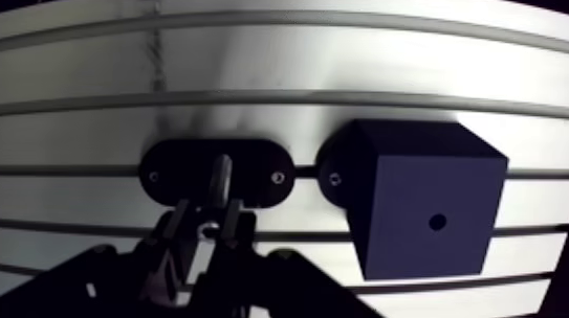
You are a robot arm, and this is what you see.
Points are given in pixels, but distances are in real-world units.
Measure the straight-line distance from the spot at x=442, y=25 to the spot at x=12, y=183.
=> Approximately 0.344 m.
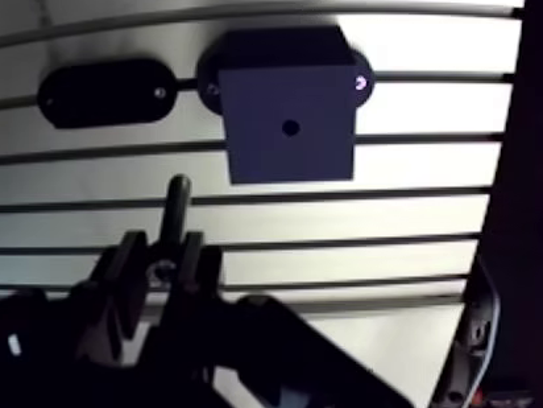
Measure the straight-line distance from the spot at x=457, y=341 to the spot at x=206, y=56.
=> Approximately 0.395 m.
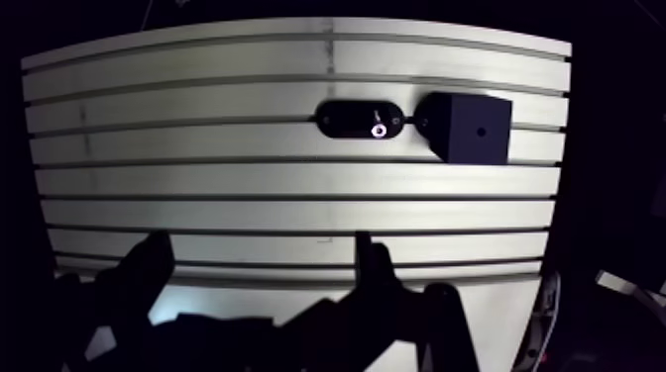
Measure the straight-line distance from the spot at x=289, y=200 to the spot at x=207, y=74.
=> Approximately 0.191 m.
